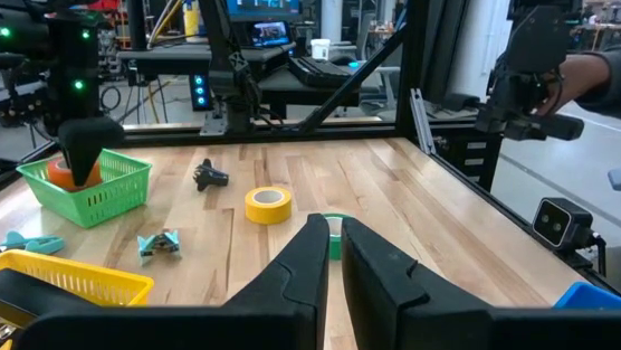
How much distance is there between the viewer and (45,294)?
0.27 metres

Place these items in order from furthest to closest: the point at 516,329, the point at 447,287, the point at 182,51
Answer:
the point at 182,51 > the point at 447,287 > the point at 516,329

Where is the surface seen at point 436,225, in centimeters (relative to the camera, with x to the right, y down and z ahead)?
(16.1, 6.5, 47.1)

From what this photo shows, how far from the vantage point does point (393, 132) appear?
776 millimetres

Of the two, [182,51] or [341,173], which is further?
[182,51]

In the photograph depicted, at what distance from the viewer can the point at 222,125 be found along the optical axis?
74.1 centimetres

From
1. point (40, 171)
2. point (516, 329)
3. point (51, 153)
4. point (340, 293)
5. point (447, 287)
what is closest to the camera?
point (516, 329)

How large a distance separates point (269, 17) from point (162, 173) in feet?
2.48

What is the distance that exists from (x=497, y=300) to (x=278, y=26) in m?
1.10

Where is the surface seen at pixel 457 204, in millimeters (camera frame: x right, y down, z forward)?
(210, 41, 525)

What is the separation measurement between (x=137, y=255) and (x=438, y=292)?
0.41 metres

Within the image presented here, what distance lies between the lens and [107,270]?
0.919 feet

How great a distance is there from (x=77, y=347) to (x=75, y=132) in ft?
1.45

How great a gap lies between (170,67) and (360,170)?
0.65 metres

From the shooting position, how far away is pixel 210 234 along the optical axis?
1.454 ft

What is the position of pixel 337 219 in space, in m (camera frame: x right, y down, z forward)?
(0.032, 0.053, 0.430)

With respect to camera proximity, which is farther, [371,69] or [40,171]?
[371,69]

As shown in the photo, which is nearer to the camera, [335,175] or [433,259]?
[433,259]

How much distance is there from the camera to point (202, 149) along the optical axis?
2.260 ft

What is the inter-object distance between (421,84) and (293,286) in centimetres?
75.8

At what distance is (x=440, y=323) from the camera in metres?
0.05

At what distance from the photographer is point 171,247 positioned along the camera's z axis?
40.4 centimetres

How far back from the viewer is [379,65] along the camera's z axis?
28.47 inches
